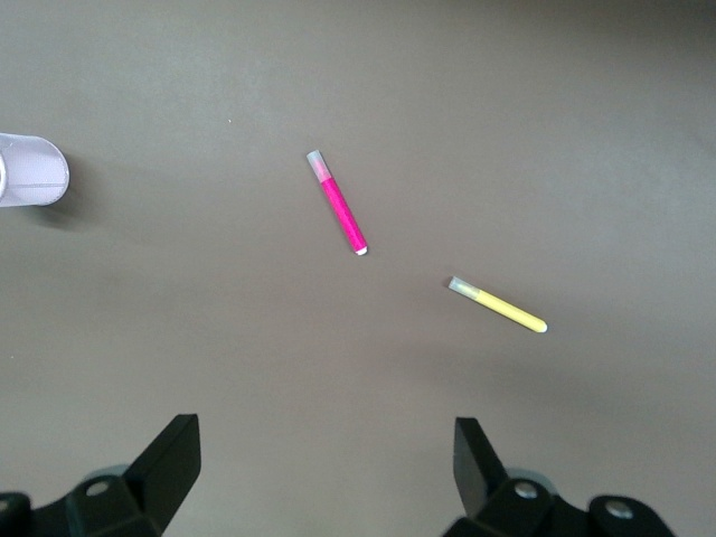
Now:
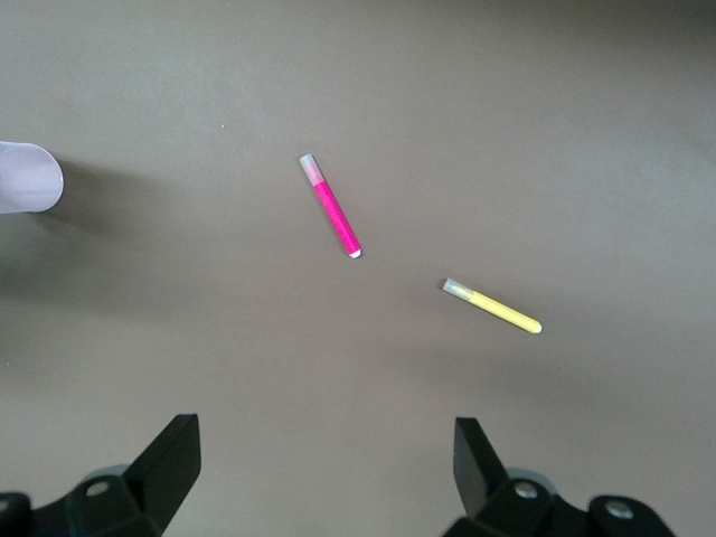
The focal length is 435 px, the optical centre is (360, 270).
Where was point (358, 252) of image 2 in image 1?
[364, 249]
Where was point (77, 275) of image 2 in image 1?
[81, 269]
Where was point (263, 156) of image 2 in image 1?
[270, 151]
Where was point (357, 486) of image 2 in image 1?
[359, 484]
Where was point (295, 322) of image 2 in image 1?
[300, 319]
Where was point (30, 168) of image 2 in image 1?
[36, 160]
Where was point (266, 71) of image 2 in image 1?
[275, 66]
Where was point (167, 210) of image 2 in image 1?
[172, 205]
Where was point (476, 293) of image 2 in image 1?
[482, 292]
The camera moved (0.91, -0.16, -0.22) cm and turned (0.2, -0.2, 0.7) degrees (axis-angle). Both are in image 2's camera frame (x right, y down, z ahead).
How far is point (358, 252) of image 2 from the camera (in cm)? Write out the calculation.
Same point in image 1: (364, 249)
Lens distortion: small
With the camera's turn undone = (364, 249) rotated by (-0.2, 0.2, -0.7) degrees = (365, 250)
Parallax in x = 365 − 358 = 7 px, too small to triangulate
Depth ≈ 52.1 cm
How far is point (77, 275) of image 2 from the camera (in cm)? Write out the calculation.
Same point in image 1: (81, 269)
Lens distortion: small
With the camera's turn undone = (81, 269) rotated by (-0.2, 0.2, -0.7) degrees = (83, 274)
Parallax in x = 83 − 77 = 6 px, too small to triangulate
Depth ≈ 54.8 cm
